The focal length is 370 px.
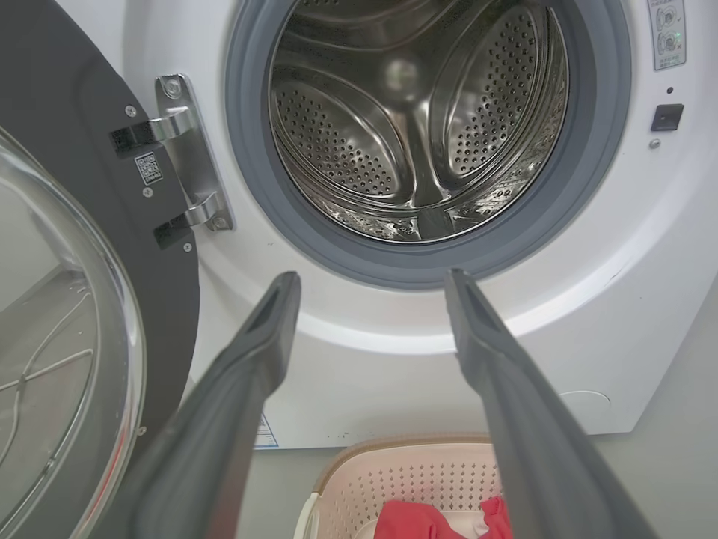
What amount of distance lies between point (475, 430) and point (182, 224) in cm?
45.8

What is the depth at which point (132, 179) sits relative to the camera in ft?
0.899

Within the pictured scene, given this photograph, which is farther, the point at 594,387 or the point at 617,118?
the point at 594,387

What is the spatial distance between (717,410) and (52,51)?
0.913 meters

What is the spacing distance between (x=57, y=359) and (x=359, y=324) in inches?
11.02

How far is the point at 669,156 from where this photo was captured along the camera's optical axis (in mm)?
311

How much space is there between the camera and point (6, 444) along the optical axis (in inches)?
9.67

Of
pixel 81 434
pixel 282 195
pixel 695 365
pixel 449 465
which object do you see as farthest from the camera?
pixel 695 365

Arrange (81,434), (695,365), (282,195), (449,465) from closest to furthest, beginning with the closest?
(81,434) → (282,195) → (449,465) → (695,365)

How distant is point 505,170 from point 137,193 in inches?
24.87

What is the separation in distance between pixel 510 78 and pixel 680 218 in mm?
436

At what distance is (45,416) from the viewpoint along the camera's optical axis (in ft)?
0.861

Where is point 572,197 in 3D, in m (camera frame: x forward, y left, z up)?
(0.342, -0.205, 0.069)

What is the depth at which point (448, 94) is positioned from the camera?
0.654m

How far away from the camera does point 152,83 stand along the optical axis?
1.003ft

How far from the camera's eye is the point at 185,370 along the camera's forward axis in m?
0.339

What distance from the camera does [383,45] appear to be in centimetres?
60.7

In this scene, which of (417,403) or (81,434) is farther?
(417,403)

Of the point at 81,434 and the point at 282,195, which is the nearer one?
the point at 81,434

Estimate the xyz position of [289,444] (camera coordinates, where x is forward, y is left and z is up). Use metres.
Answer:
(0.578, 0.106, -0.268)

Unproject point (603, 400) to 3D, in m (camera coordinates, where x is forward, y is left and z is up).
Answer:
(0.488, -0.335, -0.181)

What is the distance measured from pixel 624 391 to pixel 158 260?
57.2 cm

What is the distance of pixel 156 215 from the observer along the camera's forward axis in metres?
0.297
